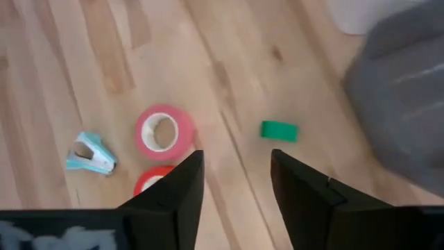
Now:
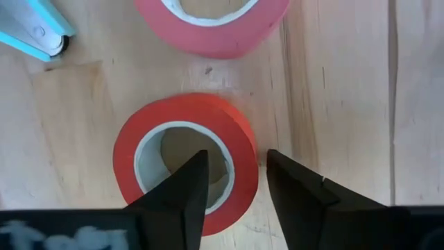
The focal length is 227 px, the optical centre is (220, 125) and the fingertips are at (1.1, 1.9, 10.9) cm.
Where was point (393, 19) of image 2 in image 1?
[233, 139]
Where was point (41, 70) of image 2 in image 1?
[104, 177]
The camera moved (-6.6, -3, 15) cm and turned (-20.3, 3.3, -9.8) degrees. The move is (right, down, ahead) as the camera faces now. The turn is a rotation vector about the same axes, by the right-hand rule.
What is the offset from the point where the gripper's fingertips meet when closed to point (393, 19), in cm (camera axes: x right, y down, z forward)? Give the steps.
Match in image 1: (233, 139)
Lens distortion: small
Without the rotation = (233, 139) rotated by (20.3, -3.3, 9.8) degrees = (225, 58)
Shift in x = 225 - 393 = -168 px
Pixels from centre = 225 - 220 = 5 px
Depth = (focal length * move right - pixels from centre * move ahead) / shift = (227 * (-6.6) - 5 * 15) / (-168) = (-1498.2 - 75) / (-168) = -1573.2 / (-168) = 9.4 cm
Right of the camera ≈ 7.3 cm
Down from the camera ≈ -4.5 cm
Offset = (right, down, depth) - fingertips = (7.3, -4.5, 9.4) - (1.1, 1.9, 10.9) = (6.2, -6.4, -1.5) cm
If I closed now, would that point be between the fingertips? no
